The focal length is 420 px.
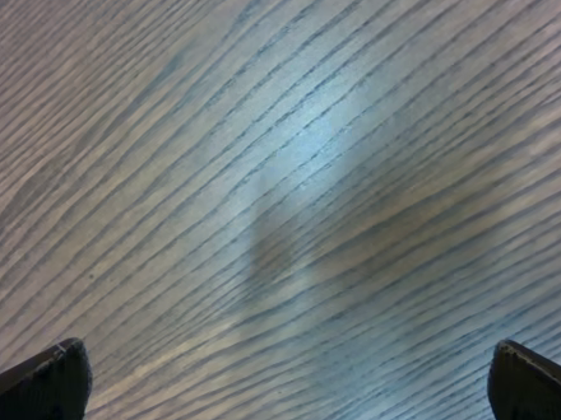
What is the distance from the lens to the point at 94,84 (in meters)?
0.212

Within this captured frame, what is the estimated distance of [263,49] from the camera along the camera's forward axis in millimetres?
194

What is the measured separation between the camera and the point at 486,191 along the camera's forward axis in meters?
0.184

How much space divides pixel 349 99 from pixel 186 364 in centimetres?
15.9

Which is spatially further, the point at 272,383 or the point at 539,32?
the point at 272,383

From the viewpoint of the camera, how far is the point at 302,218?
0.200 metres

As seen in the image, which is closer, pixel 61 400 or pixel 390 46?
pixel 61 400

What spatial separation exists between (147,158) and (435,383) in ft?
0.594

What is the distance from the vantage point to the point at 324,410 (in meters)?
0.210

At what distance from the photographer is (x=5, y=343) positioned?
0.240m

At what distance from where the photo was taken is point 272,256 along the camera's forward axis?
0.673ft

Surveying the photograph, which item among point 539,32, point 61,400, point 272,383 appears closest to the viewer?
point 61,400

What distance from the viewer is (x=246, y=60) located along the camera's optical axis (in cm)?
19.6

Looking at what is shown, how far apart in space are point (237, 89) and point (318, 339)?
0.422 ft

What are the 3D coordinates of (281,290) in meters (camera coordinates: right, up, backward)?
(0.000, -0.040, -0.206)

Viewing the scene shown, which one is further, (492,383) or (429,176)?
(429,176)

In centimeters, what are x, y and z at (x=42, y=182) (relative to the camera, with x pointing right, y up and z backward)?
(-12.8, 1.5, -22.4)

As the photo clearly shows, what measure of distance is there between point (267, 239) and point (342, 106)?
0.073m

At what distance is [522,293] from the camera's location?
0.186 m

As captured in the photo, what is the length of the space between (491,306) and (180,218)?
156 millimetres

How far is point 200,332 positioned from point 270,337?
0.038 m

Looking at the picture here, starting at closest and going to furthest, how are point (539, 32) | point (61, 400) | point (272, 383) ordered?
point (61, 400), point (539, 32), point (272, 383)

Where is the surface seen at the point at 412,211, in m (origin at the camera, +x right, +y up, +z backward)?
(0.061, -0.001, -0.190)
